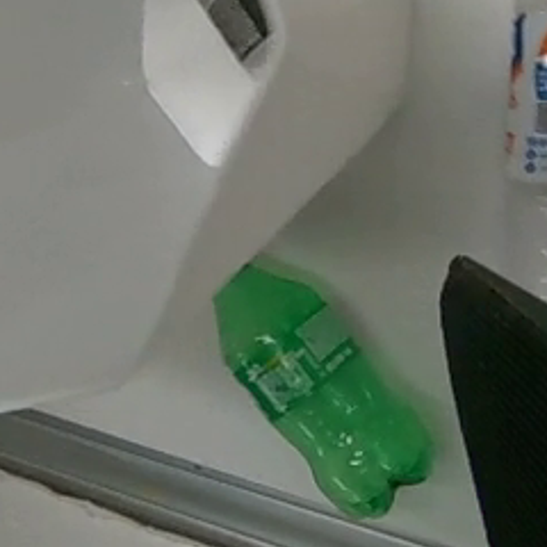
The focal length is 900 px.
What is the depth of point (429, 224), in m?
0.46
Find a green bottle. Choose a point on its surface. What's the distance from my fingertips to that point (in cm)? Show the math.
Where the fingertips would meet: pixel (174, 268), depth ≈ 14.9 cm
Green bottle: pixel (290, 349), depth ≈ 44.2 cm
Ahead = object depth - fingertip depth = 44.2 - 14.9 = 29.3 cm
Right of the fingertips ≈ 4.5 cm
Down from the fingertips ≈ 7.3 cm
Straight-line distance = √(ahead² + right² + down²) = √(29.3² + 4.5² + 7.3²) = 30.5 cm
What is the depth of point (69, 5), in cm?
43.9
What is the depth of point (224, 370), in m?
0.52
